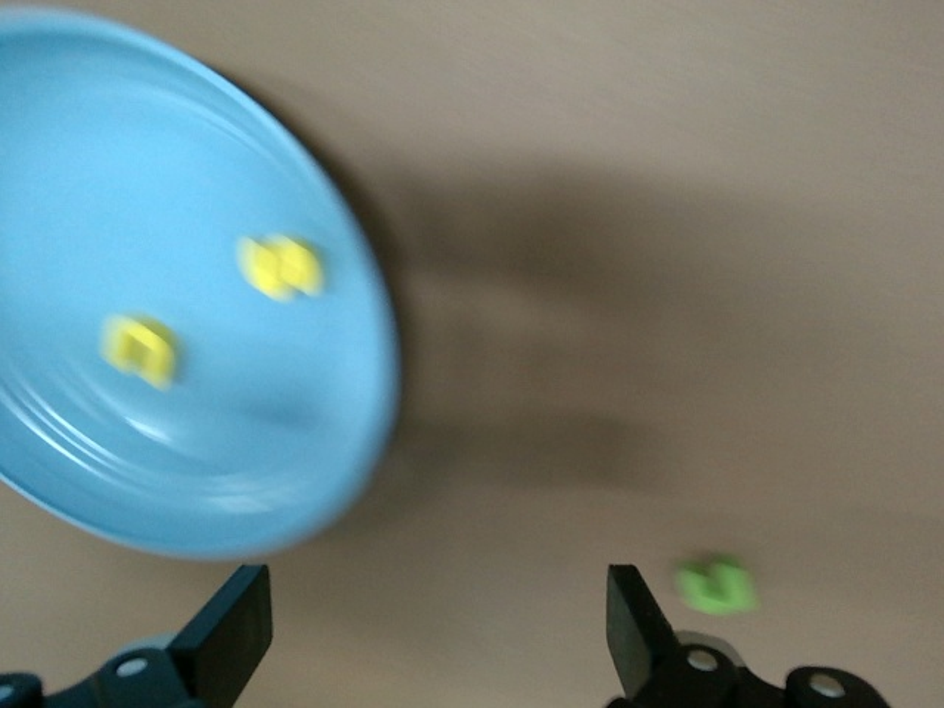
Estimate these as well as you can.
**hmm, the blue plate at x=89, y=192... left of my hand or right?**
left

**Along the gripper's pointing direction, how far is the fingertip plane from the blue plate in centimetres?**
5.0

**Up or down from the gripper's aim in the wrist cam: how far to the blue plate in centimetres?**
up by 11.9

